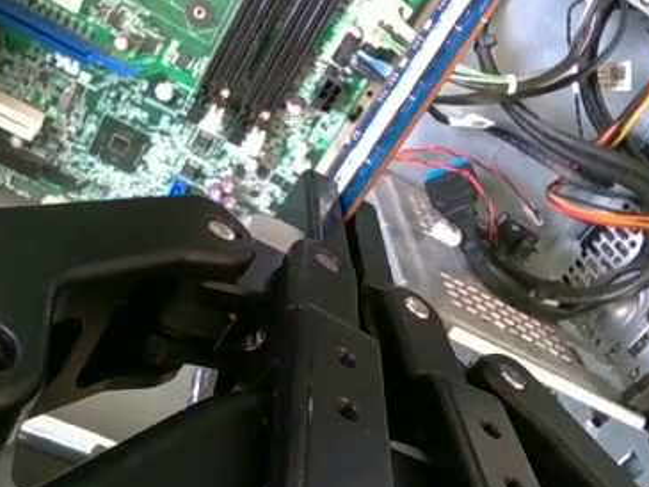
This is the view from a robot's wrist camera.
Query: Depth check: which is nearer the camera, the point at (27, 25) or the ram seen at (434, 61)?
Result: The ram seen at (434, 61).
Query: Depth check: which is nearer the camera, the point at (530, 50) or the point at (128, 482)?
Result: The point at (128, 482).
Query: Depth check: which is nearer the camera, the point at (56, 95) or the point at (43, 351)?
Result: The point at (43, 351).
